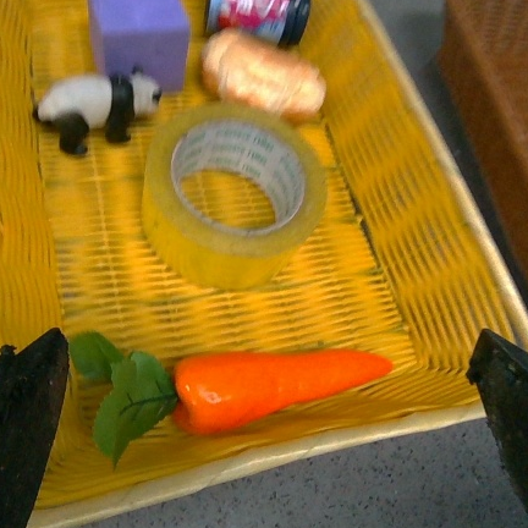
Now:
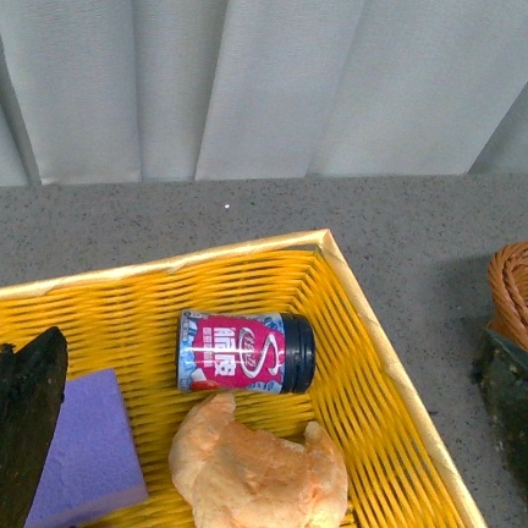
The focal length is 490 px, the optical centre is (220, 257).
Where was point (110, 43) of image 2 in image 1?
out of view
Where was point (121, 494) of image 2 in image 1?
[174, 37]
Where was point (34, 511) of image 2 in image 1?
[118, 28]
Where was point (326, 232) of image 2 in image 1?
out of view
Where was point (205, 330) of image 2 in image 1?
out of view
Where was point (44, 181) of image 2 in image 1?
out of view
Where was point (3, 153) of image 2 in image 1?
out of view
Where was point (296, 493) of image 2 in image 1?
[291, 68]
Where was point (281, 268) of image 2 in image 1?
out of view
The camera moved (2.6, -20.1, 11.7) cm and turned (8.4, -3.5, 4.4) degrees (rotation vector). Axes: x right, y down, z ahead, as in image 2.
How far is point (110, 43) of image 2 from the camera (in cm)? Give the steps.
Same point in image 1: out of view, so can't triangulate
Depth by eye ≈ 29.2 cm
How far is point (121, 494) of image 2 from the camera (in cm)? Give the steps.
Same point in image 1: (174, 37)
Lens distortion: small
Corrected for the turn = (174, 37) rotated by (-8.4, 3.5, -4.4) degrees = (193, 122)
Shift in y = 122 - 494 = -372 px
Pixels from centre = 122 - 257 = -135 px
Depth = (focal length * move down - pixels from centre * move ahead) / shift = (490 * (-20.1) - (-135) * 11.7) / (-372) = (-9849 - (-1579.5)) / (-372) = -8269.5 / (-372) = 22.2 cm
